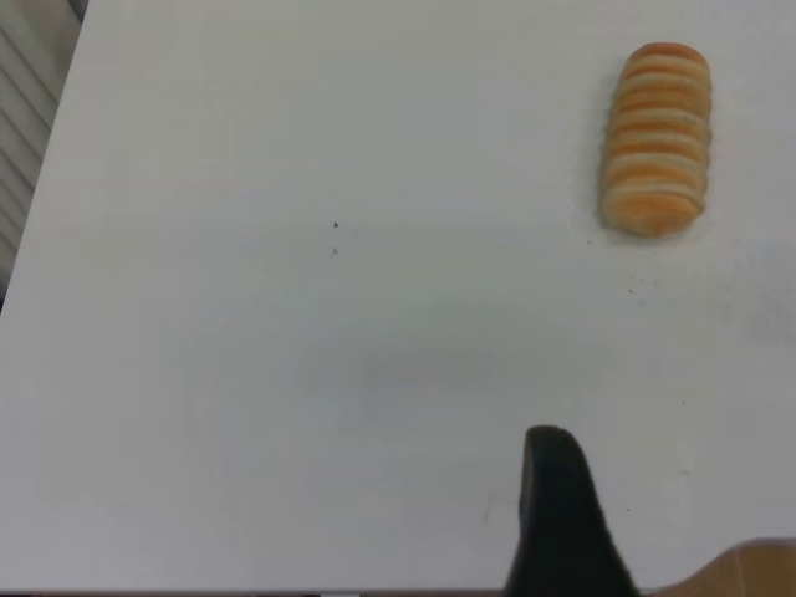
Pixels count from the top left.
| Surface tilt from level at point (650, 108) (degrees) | 17 |
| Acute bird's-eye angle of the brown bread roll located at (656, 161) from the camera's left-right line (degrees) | 77 |
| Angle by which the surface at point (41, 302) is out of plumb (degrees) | 90 |
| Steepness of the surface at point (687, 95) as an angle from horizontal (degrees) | 13 |
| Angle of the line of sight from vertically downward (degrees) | 27 |
